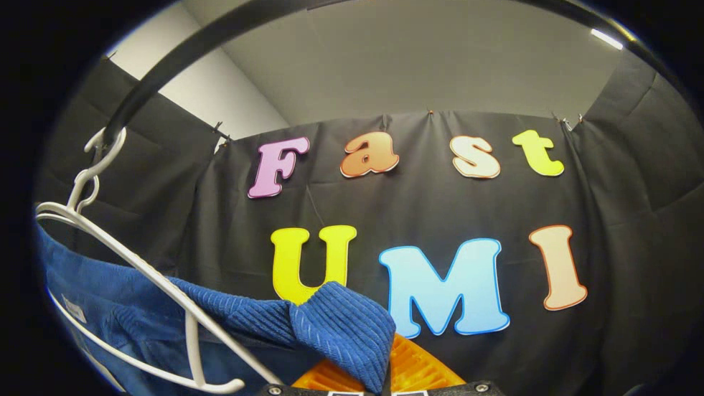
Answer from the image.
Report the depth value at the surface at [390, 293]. Approximately 23.5 inches
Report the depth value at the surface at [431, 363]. Approximately 3.2 inches
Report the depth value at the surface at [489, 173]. Approximately 28.6 inches
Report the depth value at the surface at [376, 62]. Approximately 78.2 inches
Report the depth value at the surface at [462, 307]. Approximately 19.6 inches
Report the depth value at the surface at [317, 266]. Approximately 29.3 inches
